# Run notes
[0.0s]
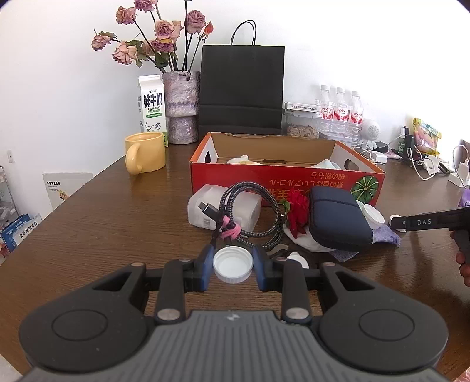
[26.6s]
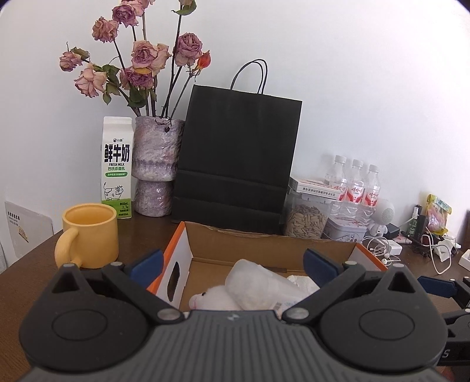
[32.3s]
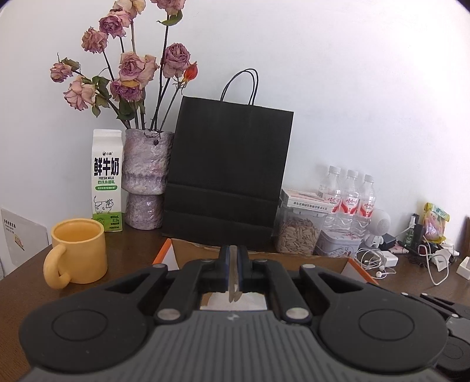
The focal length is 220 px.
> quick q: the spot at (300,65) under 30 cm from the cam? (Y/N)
N.
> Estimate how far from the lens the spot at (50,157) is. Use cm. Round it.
Depth: 57 cm.
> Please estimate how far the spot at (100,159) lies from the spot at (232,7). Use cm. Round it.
It's about 56 cm.
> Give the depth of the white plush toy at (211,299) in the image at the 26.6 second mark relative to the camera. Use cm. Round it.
Approximately 21 cm.
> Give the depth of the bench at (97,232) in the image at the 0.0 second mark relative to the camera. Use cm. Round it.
Around 27 cm.
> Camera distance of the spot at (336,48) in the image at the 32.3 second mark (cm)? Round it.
I'd estimate 50 cm.
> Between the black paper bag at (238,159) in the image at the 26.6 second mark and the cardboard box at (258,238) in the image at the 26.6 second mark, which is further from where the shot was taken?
The black paper bag is the more distant one.
